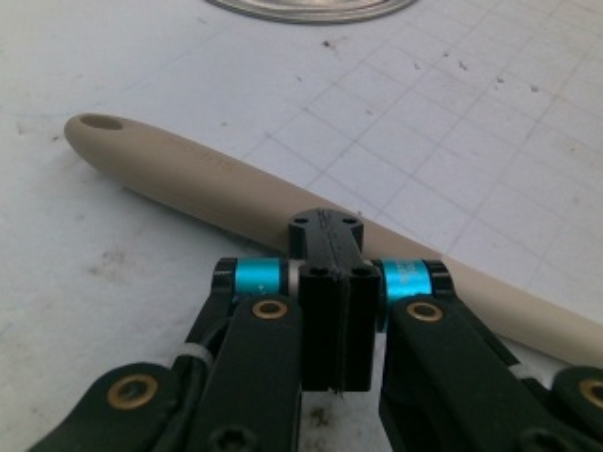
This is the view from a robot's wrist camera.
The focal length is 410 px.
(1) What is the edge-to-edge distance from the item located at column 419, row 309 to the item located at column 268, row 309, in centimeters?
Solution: 2.2cm
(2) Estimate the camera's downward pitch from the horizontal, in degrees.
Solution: 58°
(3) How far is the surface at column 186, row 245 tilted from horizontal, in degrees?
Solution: 0°
